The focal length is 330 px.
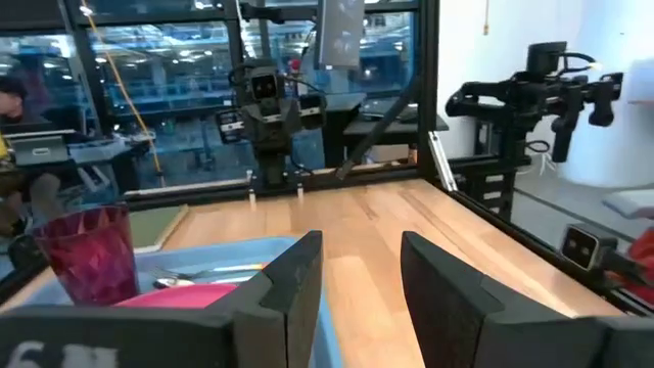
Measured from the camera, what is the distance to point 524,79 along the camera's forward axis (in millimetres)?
747

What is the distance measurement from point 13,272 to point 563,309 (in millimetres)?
714

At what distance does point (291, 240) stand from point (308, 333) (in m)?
0.421

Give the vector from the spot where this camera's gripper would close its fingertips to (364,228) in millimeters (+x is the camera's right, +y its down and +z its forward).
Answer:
(49, 53, 466)

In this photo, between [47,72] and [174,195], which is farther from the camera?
[47,72]

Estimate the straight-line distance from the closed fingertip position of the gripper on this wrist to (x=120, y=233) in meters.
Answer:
0.374

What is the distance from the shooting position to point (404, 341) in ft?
1.068

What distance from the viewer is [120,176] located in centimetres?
224.7

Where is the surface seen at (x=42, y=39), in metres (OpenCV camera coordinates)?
(-2.407, -1.234, 2.740)

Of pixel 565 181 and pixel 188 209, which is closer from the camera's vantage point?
pixel 188 209

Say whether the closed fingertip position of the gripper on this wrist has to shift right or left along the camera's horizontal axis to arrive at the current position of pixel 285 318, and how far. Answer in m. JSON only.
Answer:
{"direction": "left", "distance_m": 0.018}

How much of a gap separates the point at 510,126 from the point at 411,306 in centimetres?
83.9

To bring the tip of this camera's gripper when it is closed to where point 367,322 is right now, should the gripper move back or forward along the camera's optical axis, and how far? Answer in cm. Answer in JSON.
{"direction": "forward", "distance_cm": 24.5}

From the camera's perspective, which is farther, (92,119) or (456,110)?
(92,119)

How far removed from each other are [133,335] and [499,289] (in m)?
0.064

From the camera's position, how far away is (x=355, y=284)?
0.421 meters

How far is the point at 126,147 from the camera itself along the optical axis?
2.084 m

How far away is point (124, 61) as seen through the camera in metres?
2.981

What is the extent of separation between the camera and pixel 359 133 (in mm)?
1220

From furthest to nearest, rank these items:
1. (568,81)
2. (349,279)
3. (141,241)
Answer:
(568,81) → (141,241) → (349,279)

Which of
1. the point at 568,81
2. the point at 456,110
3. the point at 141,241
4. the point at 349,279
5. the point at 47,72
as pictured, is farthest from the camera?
the point at 47,72

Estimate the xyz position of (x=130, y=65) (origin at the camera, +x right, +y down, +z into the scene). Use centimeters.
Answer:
(-183.2, -110.9, 300.4)

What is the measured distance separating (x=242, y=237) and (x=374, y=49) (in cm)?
357.5

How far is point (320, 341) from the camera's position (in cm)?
30.6

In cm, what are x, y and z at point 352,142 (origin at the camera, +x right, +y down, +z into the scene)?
(8.3, -16.7, 125.3)

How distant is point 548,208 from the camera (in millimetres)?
2526

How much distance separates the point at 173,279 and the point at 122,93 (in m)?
3.227
